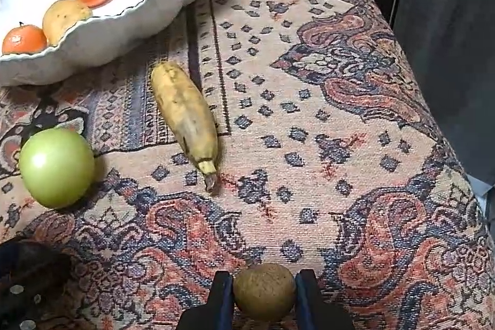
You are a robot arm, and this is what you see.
(1) quick check: the patterned cloth at x=342, y=178 or the small tan round fruit at x=265, y=292 closer to cam?
[A] the patterned cloth [B] the small tan round fruit
Solution: B
(2) 0.04 m wide hole, the yellow banana at x=185, y=110 pass or not
[A] No [B] Yes
Solution: B
(3) Can you measure the patterned cloth at x=342, y=178 to the yellow banana at x=185, y=110?
[A] 0.092 m [B] 0.186 m [C] 0.045 m [D] 0.022 m
Solution: A
